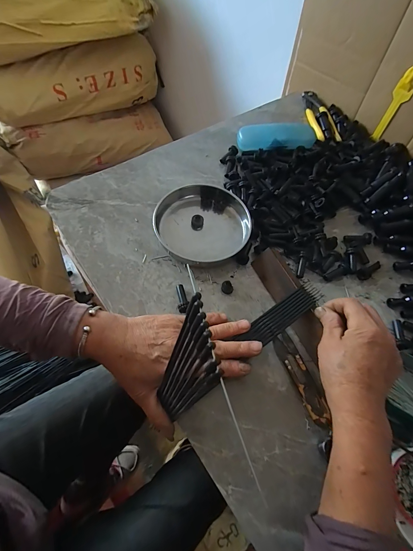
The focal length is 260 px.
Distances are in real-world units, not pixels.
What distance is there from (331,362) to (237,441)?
13.2cm

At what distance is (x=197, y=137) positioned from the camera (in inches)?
20.07

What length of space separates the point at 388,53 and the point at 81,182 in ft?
1.950

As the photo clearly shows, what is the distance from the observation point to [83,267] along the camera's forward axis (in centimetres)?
36.8

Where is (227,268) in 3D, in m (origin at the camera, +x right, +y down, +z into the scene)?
(0.031, -0.011, 0.379)

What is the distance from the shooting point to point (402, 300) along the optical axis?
0.369 metres

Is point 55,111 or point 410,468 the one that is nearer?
point 410,468

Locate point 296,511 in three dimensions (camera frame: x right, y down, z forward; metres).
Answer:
(0.089, 0.233, 0.258)

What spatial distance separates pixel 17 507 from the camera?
348mm

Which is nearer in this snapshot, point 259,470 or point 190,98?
point 259,470

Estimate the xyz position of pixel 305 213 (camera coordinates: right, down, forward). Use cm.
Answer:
(16.0, -10.0, 42.1)

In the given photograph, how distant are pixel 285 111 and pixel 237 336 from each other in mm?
536

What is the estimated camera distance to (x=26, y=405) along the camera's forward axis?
1.501 ft

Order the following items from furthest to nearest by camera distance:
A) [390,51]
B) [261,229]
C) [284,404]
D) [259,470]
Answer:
1. [390,51]
2. [261,229]
3. [284,404]
4. [259,470]

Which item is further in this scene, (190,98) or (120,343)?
(190,98)

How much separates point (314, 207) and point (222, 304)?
0.233 meters

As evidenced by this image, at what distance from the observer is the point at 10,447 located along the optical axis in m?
0.405

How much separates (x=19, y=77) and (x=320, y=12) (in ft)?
2.878

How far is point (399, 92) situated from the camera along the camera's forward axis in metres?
0.480

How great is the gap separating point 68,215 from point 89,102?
80.3 cm

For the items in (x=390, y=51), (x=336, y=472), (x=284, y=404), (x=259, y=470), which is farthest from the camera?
(x=390, y=51)

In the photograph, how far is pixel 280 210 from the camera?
42.0 cm

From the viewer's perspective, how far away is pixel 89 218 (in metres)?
0.406
